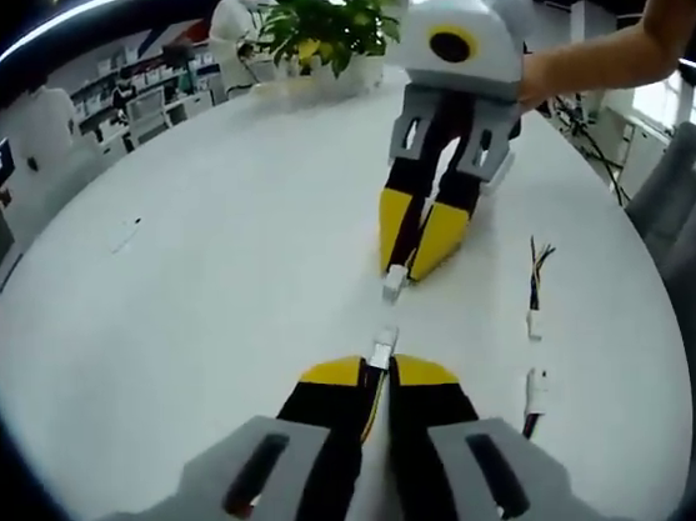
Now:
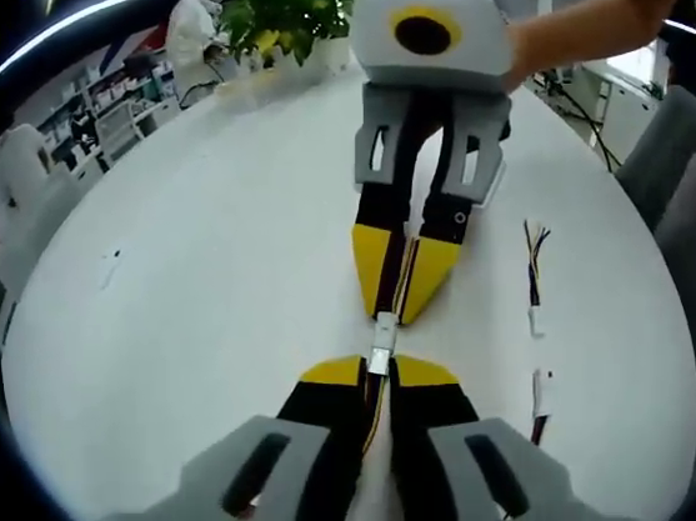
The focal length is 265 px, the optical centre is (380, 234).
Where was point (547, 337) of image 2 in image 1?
[544, 341]
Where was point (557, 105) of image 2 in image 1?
[581, 146]
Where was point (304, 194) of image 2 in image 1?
[328, 190]
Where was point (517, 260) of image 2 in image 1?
[520, 269]
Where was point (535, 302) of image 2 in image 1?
[534, 308]
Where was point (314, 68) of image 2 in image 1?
[349, 81]
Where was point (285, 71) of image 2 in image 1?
[321, 81]
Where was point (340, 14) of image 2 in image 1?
[379, 33]
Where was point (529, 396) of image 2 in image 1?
[522, 393]
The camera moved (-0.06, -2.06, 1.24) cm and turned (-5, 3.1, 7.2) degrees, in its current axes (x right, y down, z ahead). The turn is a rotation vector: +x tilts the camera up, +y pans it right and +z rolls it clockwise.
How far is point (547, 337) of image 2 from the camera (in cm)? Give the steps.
Match in image 1: (544, 341)
Lens distortion: too large to triangulate
Depth by eye ≈ 12.1 cm
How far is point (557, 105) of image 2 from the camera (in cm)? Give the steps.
Match in image 1: (581, 146)
Lens distortion: too large to triangulate
Depth by eye ≈ 248.6 cm
